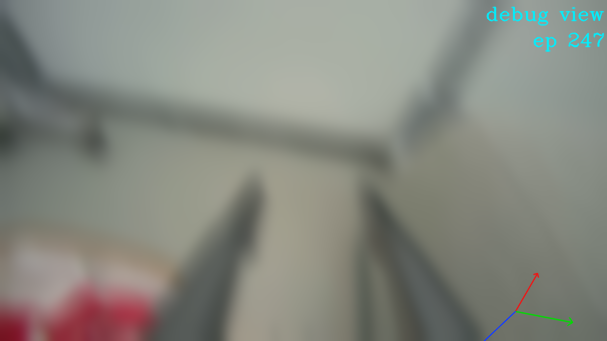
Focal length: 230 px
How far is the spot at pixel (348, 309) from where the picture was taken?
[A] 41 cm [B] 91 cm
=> A
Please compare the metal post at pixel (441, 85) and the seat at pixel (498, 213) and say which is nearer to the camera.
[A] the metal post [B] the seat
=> B
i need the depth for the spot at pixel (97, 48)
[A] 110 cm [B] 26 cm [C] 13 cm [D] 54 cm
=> D
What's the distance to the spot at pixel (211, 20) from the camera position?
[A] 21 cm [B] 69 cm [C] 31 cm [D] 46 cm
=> D
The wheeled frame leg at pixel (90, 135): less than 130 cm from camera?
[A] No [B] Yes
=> B
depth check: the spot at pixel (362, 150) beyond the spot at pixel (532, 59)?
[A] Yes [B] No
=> A
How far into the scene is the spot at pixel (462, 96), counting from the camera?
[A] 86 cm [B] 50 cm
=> B
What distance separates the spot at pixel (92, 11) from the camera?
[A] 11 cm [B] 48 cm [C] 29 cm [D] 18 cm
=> B
